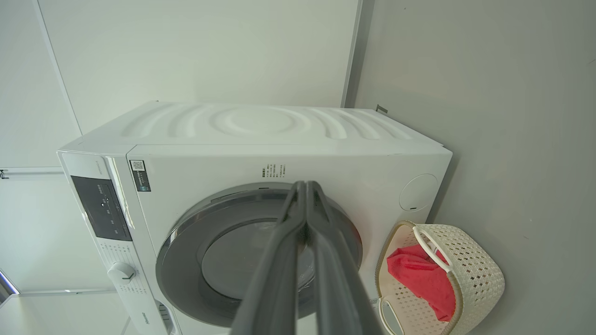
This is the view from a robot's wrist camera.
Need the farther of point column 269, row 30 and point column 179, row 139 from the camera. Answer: point column 269, row 30
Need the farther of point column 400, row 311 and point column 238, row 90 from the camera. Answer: point column 238, row 90
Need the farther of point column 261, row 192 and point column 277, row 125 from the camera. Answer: point column 277, row 125
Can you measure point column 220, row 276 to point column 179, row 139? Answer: 13.2 in
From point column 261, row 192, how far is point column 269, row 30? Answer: 27.2 in
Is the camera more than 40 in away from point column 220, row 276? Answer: no
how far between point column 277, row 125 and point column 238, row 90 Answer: 17.4 in
